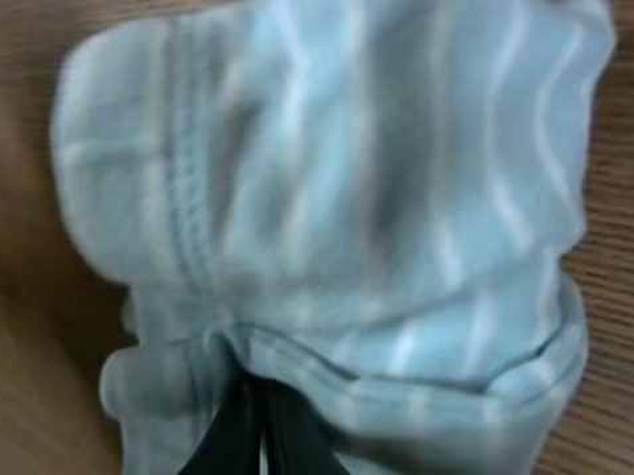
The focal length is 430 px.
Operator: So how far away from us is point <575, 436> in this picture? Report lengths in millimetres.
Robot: Looks like 95 mm.
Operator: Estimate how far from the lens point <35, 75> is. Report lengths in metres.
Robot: Close to 0.158 m.
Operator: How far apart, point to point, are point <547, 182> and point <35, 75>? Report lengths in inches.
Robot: Roughly 7.0 in in a straight line.
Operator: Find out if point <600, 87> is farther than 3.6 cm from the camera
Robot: Yes.
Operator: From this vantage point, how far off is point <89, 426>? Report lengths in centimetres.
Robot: Roughly 17.4 cm from the viewpoint.
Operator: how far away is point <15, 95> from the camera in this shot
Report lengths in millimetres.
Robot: Estimated at 165 mm.
